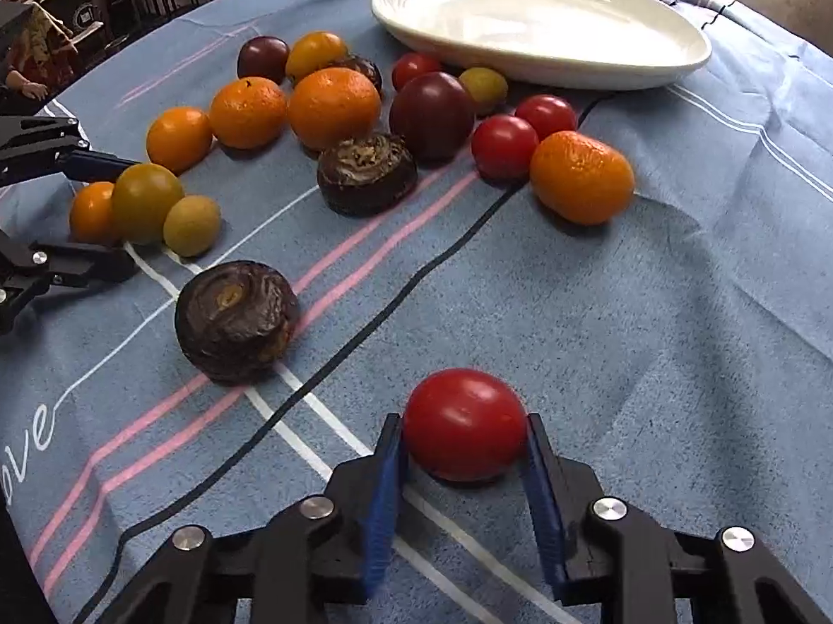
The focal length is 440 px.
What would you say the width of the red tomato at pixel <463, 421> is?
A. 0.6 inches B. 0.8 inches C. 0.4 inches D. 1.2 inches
D
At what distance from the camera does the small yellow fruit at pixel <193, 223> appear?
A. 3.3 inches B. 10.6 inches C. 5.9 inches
C
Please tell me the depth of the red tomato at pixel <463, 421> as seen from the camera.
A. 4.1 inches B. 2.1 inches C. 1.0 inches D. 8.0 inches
A
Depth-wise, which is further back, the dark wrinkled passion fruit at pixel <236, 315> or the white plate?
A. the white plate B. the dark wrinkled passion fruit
A
